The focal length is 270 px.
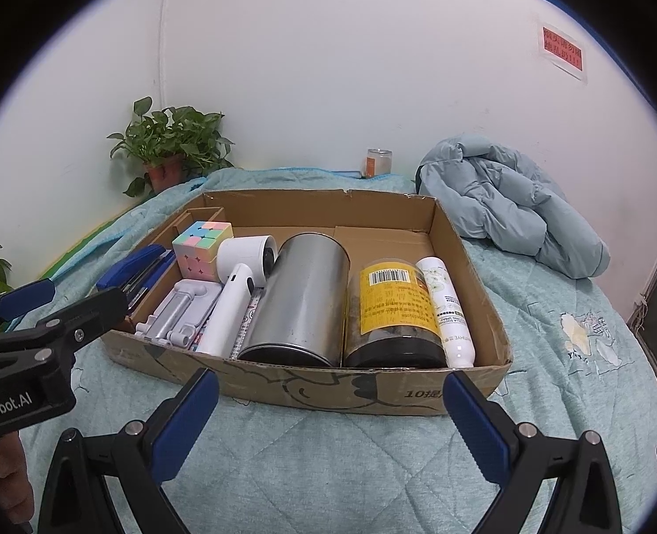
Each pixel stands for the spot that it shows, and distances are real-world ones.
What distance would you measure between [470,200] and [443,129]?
534mm

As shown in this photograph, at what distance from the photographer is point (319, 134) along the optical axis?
88.4 cm

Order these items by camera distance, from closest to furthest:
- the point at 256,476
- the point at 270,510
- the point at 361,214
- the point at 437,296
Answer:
the point at 270,510 < the point at 256,476 < the point at 437,296 < the point at 361,214

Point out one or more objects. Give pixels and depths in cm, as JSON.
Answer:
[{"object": "white bottle", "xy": [449, 312], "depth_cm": 24.4}, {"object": "yellow-labelled jar", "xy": [394, 312], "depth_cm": 19.3}, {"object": "cardboard box", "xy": [363, 393], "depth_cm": 18.5}, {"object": "steel canister", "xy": [302, 303], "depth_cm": 20.9}, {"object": "light-blue padded jacket", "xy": [508, 206], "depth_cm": 42.4}]

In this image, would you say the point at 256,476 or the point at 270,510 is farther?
the point at 256,476

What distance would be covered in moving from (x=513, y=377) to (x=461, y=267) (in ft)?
0.468

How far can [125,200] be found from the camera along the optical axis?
2.598 feet

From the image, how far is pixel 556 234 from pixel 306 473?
0.547 metres

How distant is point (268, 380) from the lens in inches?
7.39

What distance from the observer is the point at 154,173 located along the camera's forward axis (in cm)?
78.4

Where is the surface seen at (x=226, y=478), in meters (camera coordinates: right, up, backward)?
(-0.082, -0.165, -0.153)

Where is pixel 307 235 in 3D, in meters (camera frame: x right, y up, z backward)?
(-0.022, 0.034, -0.288)

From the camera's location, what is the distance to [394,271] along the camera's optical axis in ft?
0.764

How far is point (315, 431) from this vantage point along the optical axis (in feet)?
0.640

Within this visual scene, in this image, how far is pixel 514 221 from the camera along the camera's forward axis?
412 mm

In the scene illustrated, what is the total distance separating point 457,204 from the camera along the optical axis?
460 millimetres

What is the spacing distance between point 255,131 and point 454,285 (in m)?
0.892
